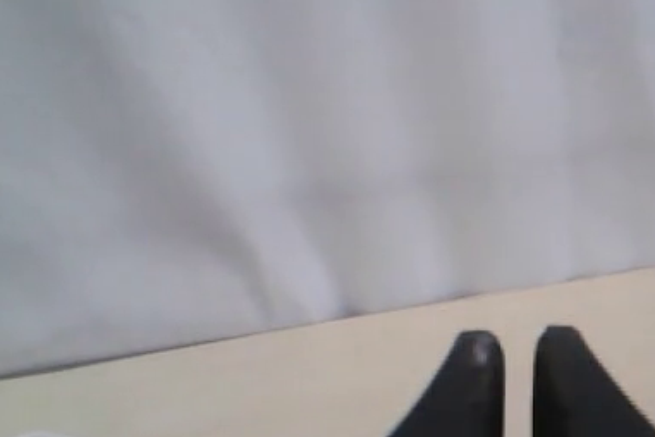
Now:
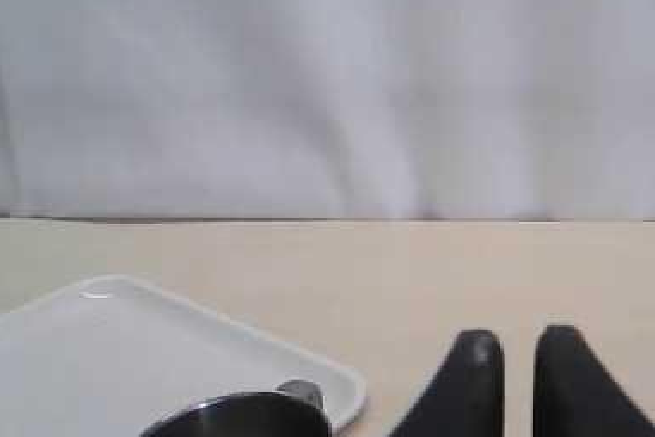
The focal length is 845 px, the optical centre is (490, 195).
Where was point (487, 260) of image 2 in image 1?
[413, 348]
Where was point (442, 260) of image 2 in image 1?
[368, 356]
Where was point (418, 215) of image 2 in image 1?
[340, 314]
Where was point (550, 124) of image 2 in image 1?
[455, 202]
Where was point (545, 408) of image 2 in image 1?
on the gripper
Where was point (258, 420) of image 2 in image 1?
out of view
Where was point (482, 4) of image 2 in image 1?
[367, 98]
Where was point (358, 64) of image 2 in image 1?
[254, 175]
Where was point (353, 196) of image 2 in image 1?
[270, 306]
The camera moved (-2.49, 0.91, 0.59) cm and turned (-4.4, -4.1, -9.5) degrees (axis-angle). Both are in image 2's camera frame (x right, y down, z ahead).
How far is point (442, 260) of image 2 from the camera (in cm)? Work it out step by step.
In image 1: (368, 356)
Lens distortion: small
Without the rotation = (368, 356) rotated by (4.4, 4.1, 9.5) degrees = (411, 272)
Parallax in x = 411 - 442 = -31 px
Pixels from centre = 411 - 490 = -79 px
Depth = (focal length × move right - pixels from centre × move ahead) / parallax = (845 × (-2.49) - (-79) × 0.59) / (-31) = (-2104.05 - (-46.61)) / (-31) = -2057.44 / (-31) = 66.4 cm
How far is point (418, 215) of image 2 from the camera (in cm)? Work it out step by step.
In image 1: (340, 314)
Lens distortion: small
Without the rotation = (340, 314) rotated by (4.4, 4.1, 9.5) degrees = (390, 227)
Parallax in x = 390 - 418 = -28 px
Pixels from centre = 390 - 490 = -100 px
Depth = (focal length × move right - pixels from centre × move ahead) / parallax = (845 × (-2.49) - (-100) × 0.59) / (-28) = (-2104.05 - (-59)) / (-28) = -2045.05 / (-28) = 73.0 cm
